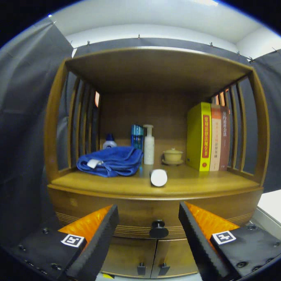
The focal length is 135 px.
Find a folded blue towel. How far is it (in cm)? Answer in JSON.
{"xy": [111, 161], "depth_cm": 37.8}
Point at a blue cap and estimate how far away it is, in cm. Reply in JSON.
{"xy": [109, 137], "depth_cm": 58.6}
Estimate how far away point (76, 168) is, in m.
0.403
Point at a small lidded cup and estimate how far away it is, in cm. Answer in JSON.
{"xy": [172, 156], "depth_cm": 53.9}
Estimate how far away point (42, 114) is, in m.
0.664
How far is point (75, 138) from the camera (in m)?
0.402
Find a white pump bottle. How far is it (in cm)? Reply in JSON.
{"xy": [148, 144], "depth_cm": 57.3}
